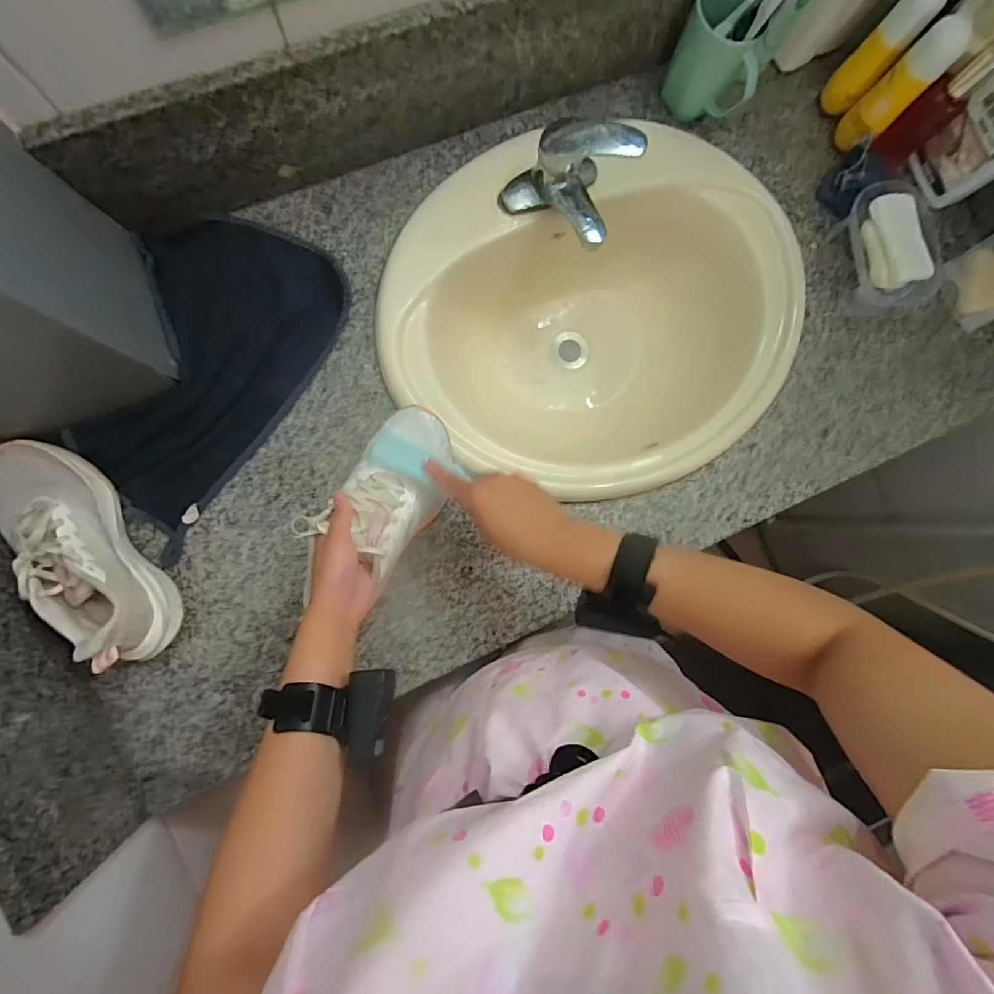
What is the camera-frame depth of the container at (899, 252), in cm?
61.5
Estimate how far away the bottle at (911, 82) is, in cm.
58.3
